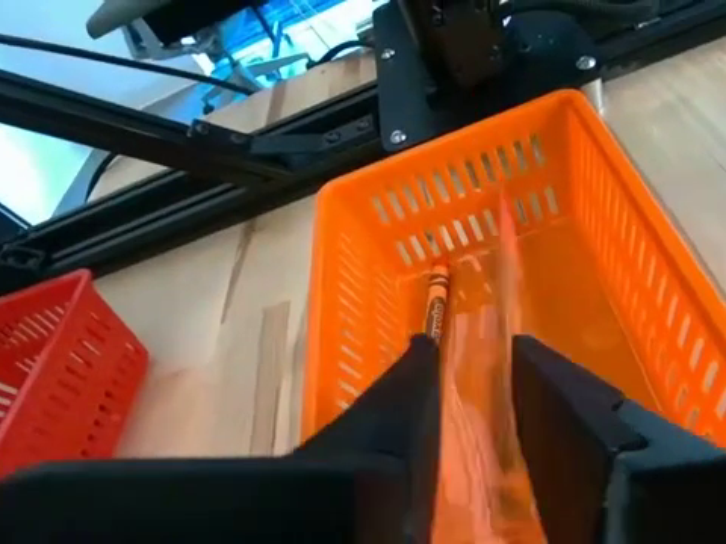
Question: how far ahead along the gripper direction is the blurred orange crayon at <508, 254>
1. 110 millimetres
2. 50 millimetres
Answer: 1

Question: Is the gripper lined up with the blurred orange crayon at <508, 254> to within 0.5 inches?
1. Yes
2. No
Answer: 2

